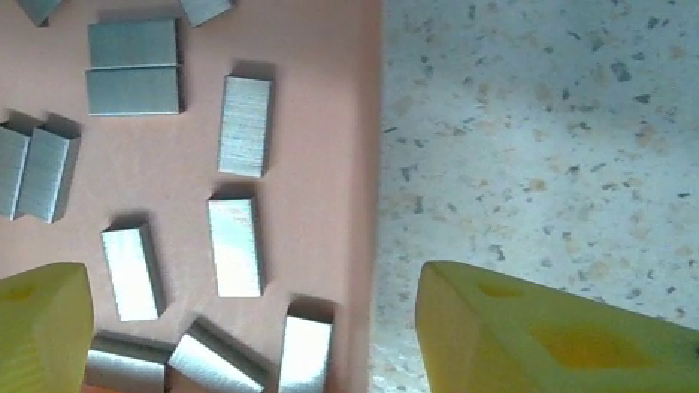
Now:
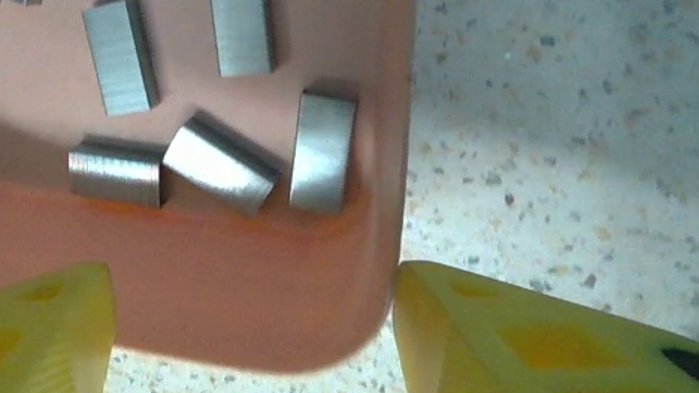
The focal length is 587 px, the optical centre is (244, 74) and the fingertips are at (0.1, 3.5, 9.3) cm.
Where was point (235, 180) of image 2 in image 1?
[230, 381]
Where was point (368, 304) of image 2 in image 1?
out of view
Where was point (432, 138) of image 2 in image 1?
[397, 361]
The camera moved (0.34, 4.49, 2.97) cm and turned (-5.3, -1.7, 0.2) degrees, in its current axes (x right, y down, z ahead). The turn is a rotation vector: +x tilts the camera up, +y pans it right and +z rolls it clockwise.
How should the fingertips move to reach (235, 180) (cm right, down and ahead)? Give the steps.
Match in image 1: (230, 381)
Lens distortion: small
Corrected for the turn = (230, 381) rotated by (5.3, 1.7, -0.2) degrees = (249, 315)
Shift in y = 315 - 180 = 135 px
Pixels from centre = 315 - 74 = 241 px
Depth = (focal length * move down - pixels from centre * move ahead) / shift = (587 * 4.49 - 241 * 2.97) / 135 = (2635.63 - 715.77) / 135 = 1919.86 / 135 = 14.2 cm
Right of the camera = (x - centre x) * depth / focal length = (235 - 244) * 14.2 / 587 = -0.2 cm
Down from the camera = (y - centre y) * depth / focal length = (180 - 74) * 14.2 / 587 = 2.6 cm
Offset = (right, down, depth) - fingertips = (-0.2, 2.6, 14.2) - (0.1, 3.5, 9.3) = (-0.3, -0.9, 4.9) cm
Would the fingertips close on that exact spot? no
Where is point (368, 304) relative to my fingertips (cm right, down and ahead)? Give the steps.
Match in image 1: out of view, so can't triangulate
Depth by eye: about 11.1 cm
Right of the camera = (x - centre x) * depth / focal length = (368 - 244) * 11.1 / 587 = 2.3 cm
Down from the camera = (y - centre y) * depth / focal length = (304 - 74) * 11.1 / 587 = 4.3 cm
Offset = (right, down, depth) - fingertips = (2.3, 4.3, 11.1) - (0.1, 3.5, 9.3) = (2.2, 0.8, 1.8) cm
Would the fingertips close on that exact spot? maybe
